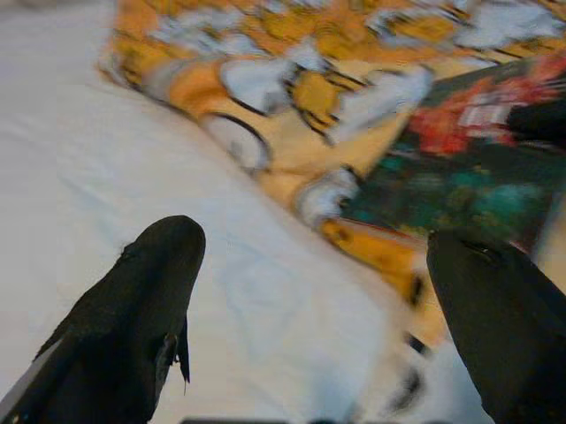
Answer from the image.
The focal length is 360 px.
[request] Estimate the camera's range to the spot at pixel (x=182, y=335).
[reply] 0.091 metres
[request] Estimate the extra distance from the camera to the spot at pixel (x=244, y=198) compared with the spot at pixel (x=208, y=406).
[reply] 0.120 metres
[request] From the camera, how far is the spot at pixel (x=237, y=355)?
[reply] 0.232 metres
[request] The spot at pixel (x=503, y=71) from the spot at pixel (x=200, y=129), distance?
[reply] 0.306 metres
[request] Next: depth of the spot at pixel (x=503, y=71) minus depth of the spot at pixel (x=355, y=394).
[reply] 0.083 metres
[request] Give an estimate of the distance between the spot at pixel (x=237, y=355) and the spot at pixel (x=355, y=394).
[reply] 0.077 metres
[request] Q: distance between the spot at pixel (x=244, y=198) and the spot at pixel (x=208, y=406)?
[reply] 0.176 metres
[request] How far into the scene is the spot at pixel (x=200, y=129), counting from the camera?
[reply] 0.419 metres
